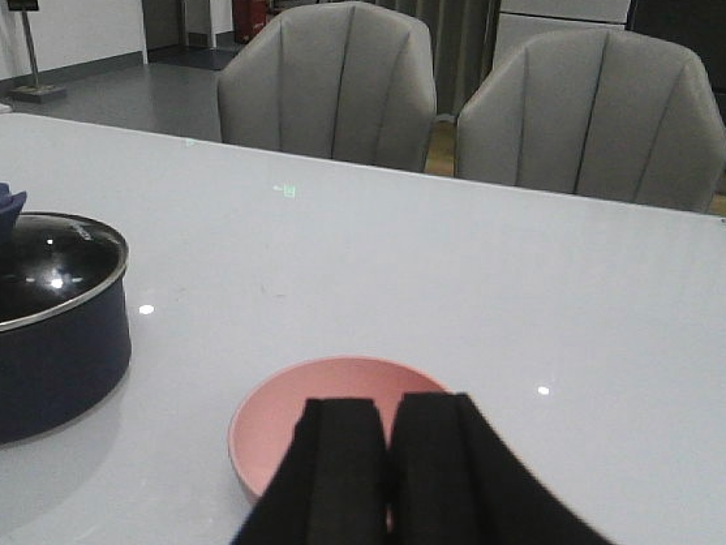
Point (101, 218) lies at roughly 0.75 meters from the camera.
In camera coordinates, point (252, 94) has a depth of 1.30 meters.
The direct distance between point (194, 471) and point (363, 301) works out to 0.24 meters.
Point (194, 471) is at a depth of 0.41 meters.
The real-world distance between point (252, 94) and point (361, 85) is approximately 0.22 meters.
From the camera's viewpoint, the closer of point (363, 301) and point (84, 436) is point (84, 436).
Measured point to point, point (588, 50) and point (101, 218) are 0.90 meters apart.
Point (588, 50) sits 1.17 meters from the camera.
